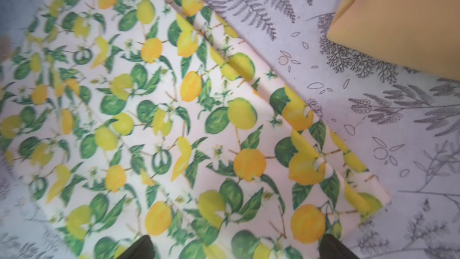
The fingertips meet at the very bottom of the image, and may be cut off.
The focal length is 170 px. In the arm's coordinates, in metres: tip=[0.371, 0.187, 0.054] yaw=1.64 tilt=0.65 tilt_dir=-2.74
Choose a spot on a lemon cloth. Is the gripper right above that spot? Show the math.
Lemon cloth: at (144, 142)
Spot straight below the gripper: (246, 227)
Gap right in the picture ≈ -0.091 m
Gap up in the picture ≈ 0.062 m
Picture right, in the arm's axes = (cos(yaw), sin(yaw)) = (cos(1.64), sin(1.64)) = (-0.069, 0.998)
Picture up, in the arm's axes = (-sin(yaw), cos(yaw)) = (-0.998, -0.069)
Move = gap right × picture right + gap up × picture up = -0.091 × (-0.069, 0.998) + 0.062 × (-0.998, -0.069) = (-0.056, -0.095) m
Goal = tip + move = (0.371, 0.187) + (-0.056, -0.095) = (0.315, 0.092) m
Length of the move = √((-0.056)² + (-0.095)²) = 0.110 m
Lined up (within 0.02 m)? 0.110 ≥ 0.02, so no
